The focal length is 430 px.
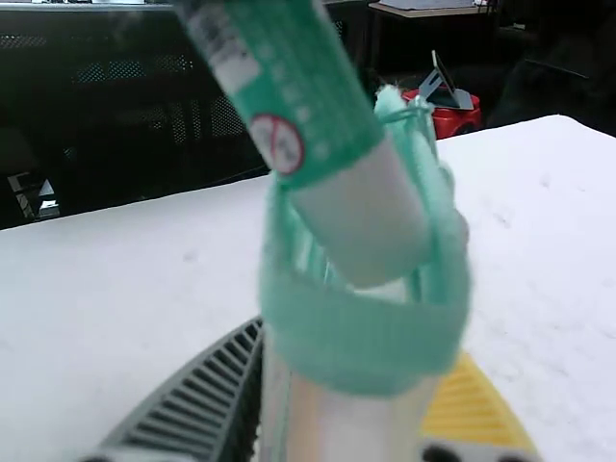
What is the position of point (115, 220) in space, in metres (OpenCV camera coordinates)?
(-0.194, -0.011, 0.434)

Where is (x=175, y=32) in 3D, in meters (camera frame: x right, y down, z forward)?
(-0.163, -0.244, 0.532)

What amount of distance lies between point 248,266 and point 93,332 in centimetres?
12.7

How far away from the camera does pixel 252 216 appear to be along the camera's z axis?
43.1 cm

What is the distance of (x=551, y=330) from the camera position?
0.336 meters

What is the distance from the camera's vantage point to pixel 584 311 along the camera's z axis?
1.156 ft

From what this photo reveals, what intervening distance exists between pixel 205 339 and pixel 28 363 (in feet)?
0.399

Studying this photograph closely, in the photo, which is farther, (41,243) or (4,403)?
(41,243)

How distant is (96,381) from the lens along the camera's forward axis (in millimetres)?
289

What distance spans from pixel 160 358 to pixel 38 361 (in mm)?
86

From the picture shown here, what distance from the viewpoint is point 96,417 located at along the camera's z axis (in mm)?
269

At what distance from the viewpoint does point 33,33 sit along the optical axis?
0.459m

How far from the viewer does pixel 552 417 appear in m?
0.275

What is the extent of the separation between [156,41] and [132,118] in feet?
0.376

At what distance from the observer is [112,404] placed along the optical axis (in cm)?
27.5

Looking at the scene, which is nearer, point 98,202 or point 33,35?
point 33,35

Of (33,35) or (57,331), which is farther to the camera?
(33,35)
